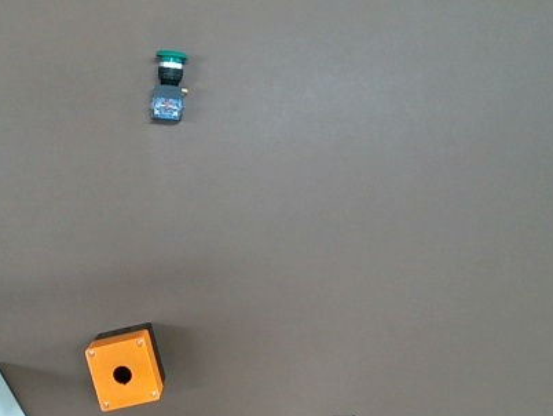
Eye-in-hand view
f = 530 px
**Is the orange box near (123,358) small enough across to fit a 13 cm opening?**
yes

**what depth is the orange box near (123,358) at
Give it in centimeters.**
61.5

